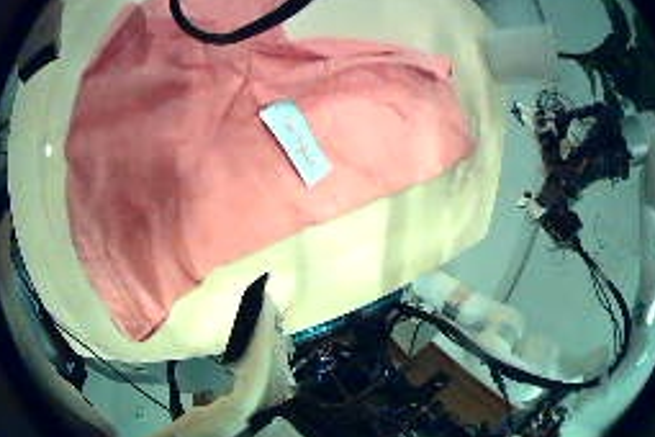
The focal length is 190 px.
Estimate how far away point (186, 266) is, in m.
0.15
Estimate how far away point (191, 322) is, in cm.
20.1
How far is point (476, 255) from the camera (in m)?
1.05
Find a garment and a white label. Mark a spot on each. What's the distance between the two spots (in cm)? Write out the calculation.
Garment: at (183, 186), depth ≈ 14.1 cm
White label: at (283, 116), depth ≈ 17.9 cm
Offset in the image plane ≈ 10.8 cm
Depth offset = 17.9 − 14.1 = 3.8 cm
Total distance = √(offset in the image plane² + depth offset²) = √(10.8² + 3.8²) = 11.4 cm
